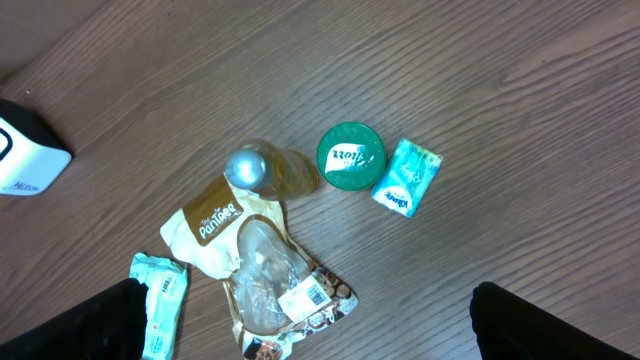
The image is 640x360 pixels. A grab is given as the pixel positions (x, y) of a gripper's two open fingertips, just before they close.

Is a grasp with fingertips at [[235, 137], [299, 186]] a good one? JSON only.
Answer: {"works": true}

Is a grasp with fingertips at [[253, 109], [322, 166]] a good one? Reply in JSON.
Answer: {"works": false, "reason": "misses"}

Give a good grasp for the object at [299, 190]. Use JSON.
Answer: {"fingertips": [[263, 206], [269, 129]]}

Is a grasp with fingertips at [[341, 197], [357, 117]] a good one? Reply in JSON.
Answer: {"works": true}

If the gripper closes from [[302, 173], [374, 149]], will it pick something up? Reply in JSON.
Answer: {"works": false, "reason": "finger_hits_object"}

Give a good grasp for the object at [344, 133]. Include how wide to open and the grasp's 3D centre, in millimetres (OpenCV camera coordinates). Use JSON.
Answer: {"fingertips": [[345, 119], [361, 196]], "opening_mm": 80, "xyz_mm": [37, -21, 328]}

